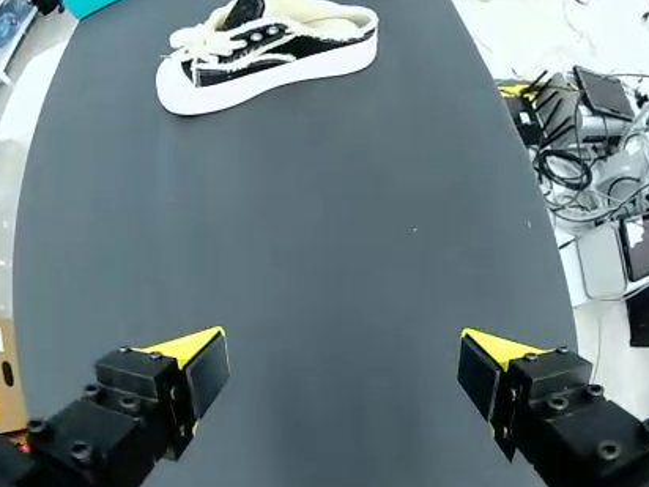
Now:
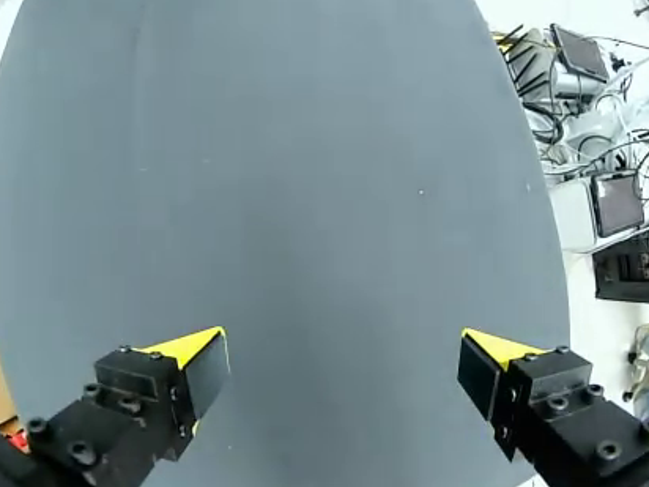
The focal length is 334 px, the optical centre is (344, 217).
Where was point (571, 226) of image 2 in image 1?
[601, 272]
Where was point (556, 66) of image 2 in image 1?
[581, 110]
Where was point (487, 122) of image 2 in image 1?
[486, 160]
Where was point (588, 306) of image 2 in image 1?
[623, 354]
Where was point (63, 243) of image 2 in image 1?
[90, 260]
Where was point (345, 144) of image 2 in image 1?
[345, 184]
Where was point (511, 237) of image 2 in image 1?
[511, 273]
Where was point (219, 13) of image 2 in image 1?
hidden
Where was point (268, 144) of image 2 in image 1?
[275, 183]
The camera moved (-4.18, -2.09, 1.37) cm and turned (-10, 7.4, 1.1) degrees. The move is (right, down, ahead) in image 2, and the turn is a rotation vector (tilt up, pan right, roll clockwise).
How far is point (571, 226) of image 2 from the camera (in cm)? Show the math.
Same point in image 1: (601, 272)
Lens distortion: too large to triangulate
Depth by eye ≈ 91.7 cm
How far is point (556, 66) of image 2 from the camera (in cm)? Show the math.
Same point in image 1: (581, 110)
Lens distortion: too large to triangulate
Depth by eye ≈ 84.9 cm
